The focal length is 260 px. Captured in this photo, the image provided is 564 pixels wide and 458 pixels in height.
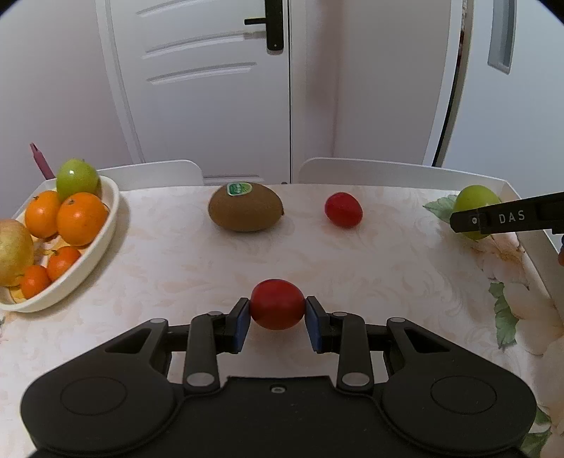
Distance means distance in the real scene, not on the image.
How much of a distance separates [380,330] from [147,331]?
0.091 metres

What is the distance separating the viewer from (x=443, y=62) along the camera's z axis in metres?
0.207

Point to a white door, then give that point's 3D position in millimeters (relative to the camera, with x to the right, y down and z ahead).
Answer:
(211,87), at (-274, -641, 911)

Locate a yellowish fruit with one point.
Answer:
(12,252)

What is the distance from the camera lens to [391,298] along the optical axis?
0.178m

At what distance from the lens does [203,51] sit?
31.27 inches

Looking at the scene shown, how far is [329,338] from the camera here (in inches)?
3.91

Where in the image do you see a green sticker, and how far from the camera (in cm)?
[239,189], 21.2 cm

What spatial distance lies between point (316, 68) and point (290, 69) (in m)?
0.100

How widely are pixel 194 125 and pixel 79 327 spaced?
1.082m

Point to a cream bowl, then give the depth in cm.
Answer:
(105, 226), 19.2 cm

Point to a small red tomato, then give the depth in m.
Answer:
[277,303], 0.132 m

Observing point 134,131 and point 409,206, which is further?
point 134,131

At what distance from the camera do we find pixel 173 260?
20.7 cm

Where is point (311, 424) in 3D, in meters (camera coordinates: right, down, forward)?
(0.007, 0.038, 0.047)

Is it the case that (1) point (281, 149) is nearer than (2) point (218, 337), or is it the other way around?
(2) point (218, 337)

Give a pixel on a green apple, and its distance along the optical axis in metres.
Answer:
(77,179), 0.210 metres

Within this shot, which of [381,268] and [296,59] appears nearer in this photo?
[381,268]

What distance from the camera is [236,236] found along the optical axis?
224 mm

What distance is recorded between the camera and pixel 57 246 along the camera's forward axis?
21.3cm

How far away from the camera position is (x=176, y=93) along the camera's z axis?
0.920m

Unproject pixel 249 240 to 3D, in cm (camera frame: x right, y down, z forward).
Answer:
(-2.5, -0.4, 22.0)

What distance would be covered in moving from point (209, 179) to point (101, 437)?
1.312 m
